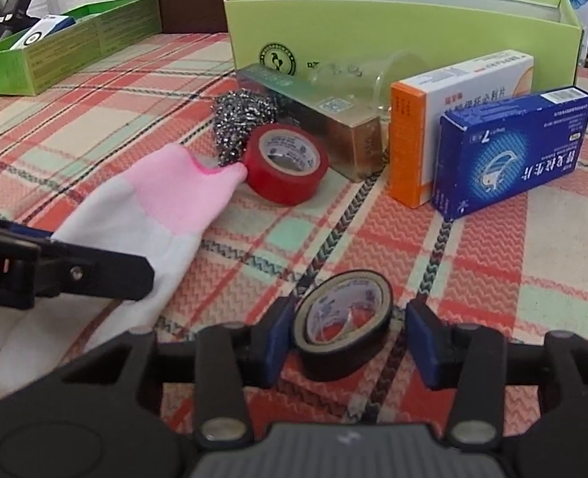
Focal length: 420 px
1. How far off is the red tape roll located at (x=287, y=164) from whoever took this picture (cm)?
22.7 centimetres or so.
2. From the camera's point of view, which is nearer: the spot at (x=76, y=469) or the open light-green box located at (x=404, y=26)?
The spot at (x=76, y=469) is closer.
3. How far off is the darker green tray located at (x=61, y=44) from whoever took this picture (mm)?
Roughly 485 millimetres.
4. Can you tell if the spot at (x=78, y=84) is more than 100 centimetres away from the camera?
no
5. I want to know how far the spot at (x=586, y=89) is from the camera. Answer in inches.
About 12.5 inches from the camera.
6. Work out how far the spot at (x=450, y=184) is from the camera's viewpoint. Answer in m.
Maybe 0.198 metres.
